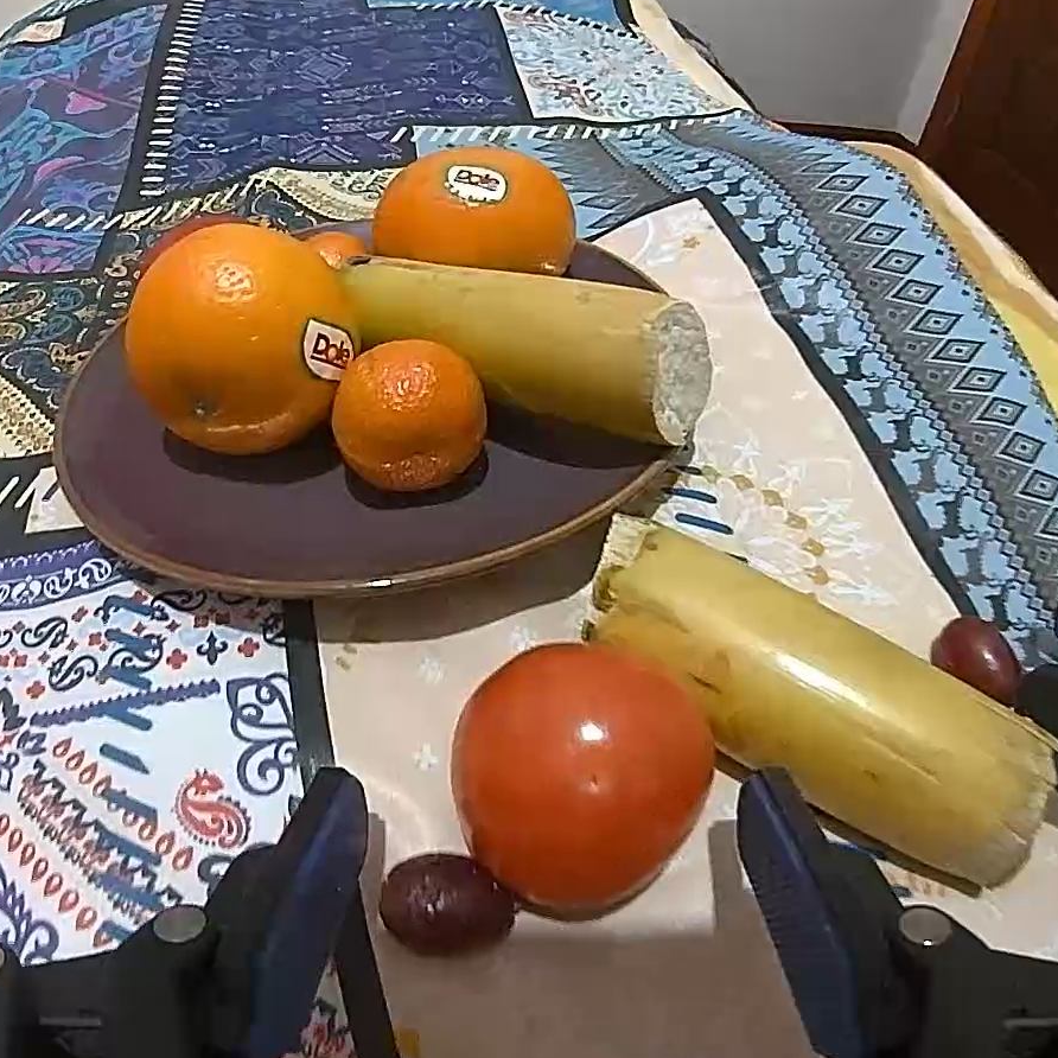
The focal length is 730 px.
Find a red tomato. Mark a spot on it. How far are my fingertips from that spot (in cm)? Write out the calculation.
Where the fingertips would meet: at (555, 784), depth ≈ 13.1 cm
Red tomato: at (584, 752), depth ≈ 11.2 cm
Forward = object depth - fingertip depth = 11.2 - 13.1 = -1.9 cm
Right of the fingertips ≈ 0.4 cm
Down from the fingertips ≈ -1.0 cm
Total distance = √(forward² + right² + down²) = √((-1.9)² + 0.4² + (-1.0)²) = 2.2 cm
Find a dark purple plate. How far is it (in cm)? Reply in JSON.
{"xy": [287, 522], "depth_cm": 17.0}
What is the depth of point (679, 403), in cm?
16.7
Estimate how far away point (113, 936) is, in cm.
11.0
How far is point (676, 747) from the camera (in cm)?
11.6
